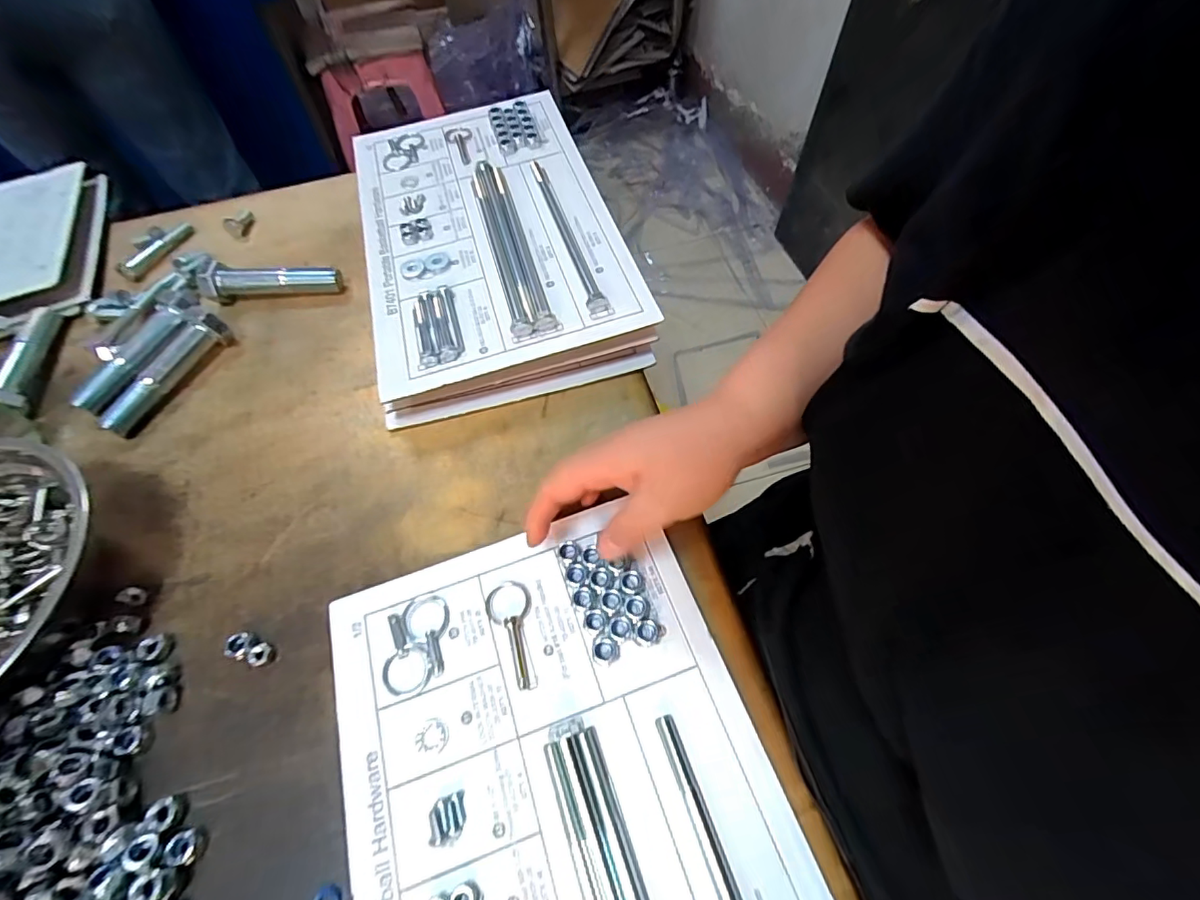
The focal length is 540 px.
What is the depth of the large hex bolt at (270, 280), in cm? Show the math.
Edge pixels: (195, 282), (344, 288)
Actual size: about 14.2 cm
Size in pixels = sqrt((344 - 195)^2 + (288 - 282)^2) = 149 px
Depth = focal length * actual size / size in pixels = 540 * 14.2 / 149 = 51.5 cm
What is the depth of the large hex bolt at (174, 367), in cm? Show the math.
Edge pixels: (103, 429), (222, 321)
Actual size: about 13.7 cm
Size in pixels = sqrt((222 - 103)^2 + (429 - 321)^2) = 161 px
Depth = focal length * actual size / size in pixels = 540 * 13.7 / 161 = 46.0 cm
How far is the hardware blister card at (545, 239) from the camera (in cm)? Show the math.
Edge pixels: (377, 387), (663, 317)
Actual size: about 27.6 cm
Size in pixels = sqrt((663 - 377)^2 + (387 - 317)^2) = 294 px
Depth = focal length * actual size / size in pixels = 540 * 27.6 / 294 = 50.7 cm
